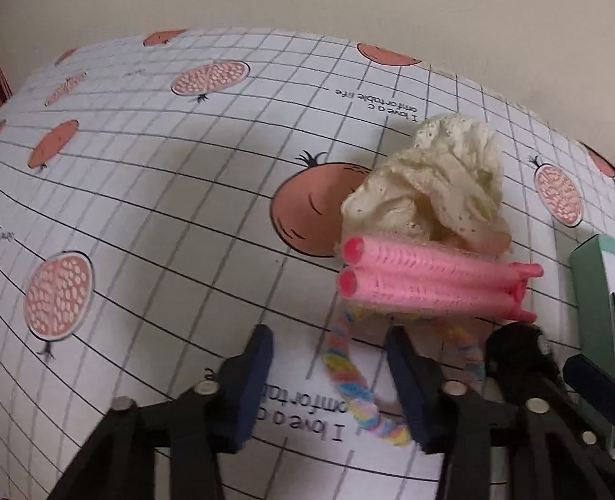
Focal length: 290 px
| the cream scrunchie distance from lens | 11 cm |
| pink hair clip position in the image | <434, 284> |
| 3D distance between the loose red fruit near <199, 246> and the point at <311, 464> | Not in the image |
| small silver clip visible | No |
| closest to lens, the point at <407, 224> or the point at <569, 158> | The point at <407, 224> |
